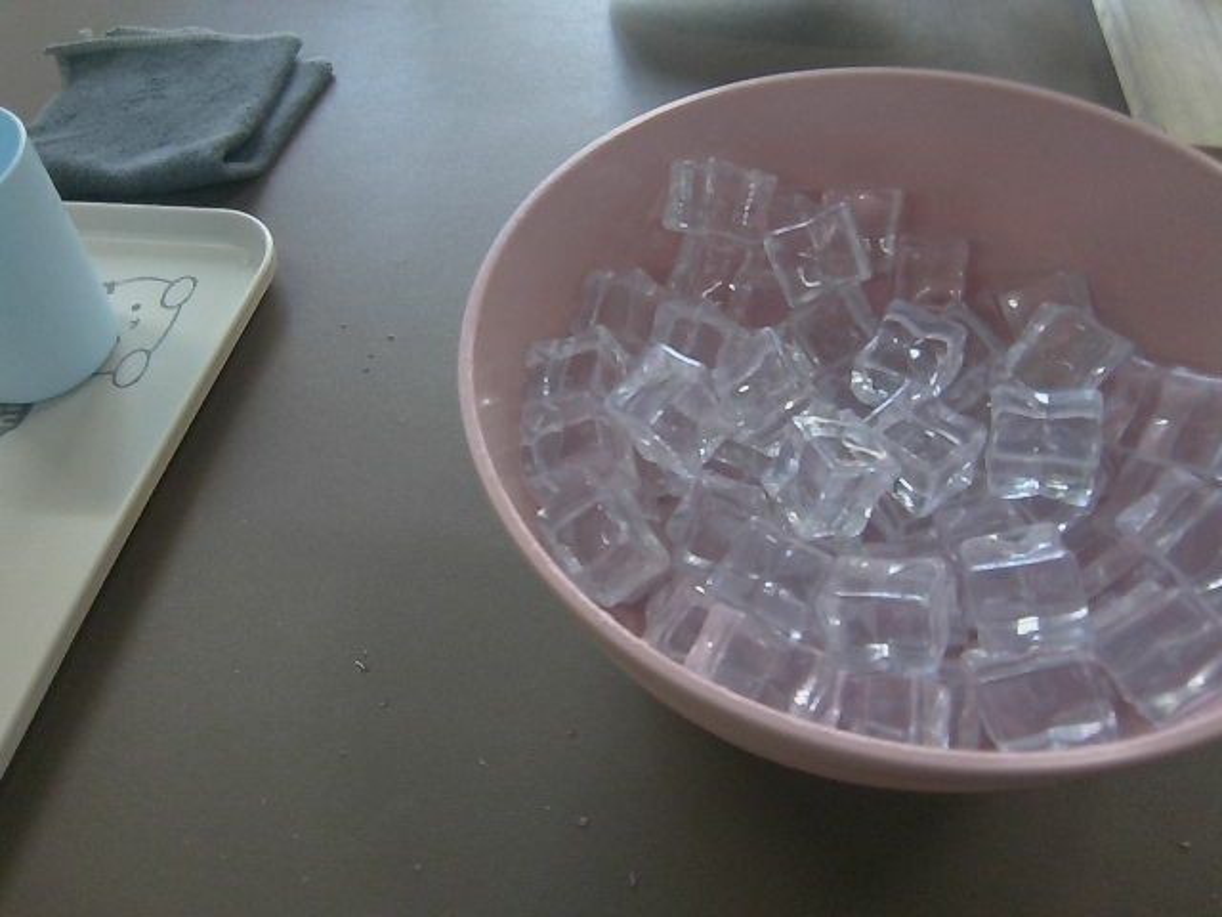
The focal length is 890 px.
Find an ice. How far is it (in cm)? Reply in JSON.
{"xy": [1024, 597], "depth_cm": 18.9}
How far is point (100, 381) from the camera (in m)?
0.34
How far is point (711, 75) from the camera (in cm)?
43.3
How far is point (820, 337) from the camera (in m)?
0.25
